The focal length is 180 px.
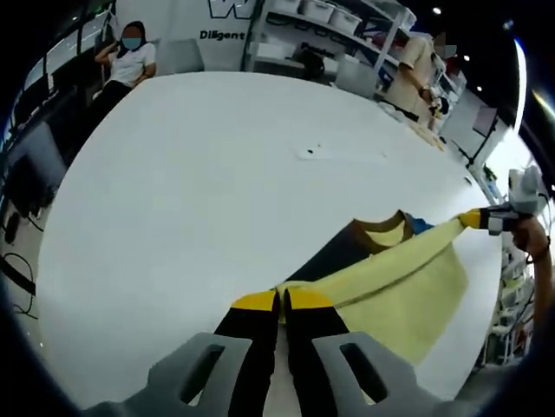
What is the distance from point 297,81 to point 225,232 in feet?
2.488

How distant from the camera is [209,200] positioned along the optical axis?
0.672ft

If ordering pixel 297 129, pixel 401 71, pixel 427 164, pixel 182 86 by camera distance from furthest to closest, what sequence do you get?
pixel 401 71 → pixel 427 164 → pixel 182 86 → pixel 297 129

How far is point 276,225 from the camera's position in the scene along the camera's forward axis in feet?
0.678

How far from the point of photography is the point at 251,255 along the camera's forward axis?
7.01 inches

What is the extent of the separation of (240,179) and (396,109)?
4.592 feet

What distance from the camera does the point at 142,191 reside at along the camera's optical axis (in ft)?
0.611

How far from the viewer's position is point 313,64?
150.5cm

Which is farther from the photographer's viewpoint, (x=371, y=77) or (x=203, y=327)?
(x=371, y=77)

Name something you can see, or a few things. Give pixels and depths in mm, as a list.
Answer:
- broad white table (191,174): 222 mm

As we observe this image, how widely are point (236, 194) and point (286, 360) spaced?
18.9 cm

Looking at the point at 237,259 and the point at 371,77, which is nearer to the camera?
the point at 237,259

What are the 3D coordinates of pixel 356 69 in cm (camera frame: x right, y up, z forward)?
(90.6, 168.6, 162.3)

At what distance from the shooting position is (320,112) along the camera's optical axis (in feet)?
1.508

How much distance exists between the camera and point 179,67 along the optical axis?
1.012 meters

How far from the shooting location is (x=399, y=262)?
0.163m

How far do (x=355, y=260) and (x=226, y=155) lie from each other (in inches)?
8.93

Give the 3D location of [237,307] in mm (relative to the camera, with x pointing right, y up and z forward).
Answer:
(-24, -52, 85)
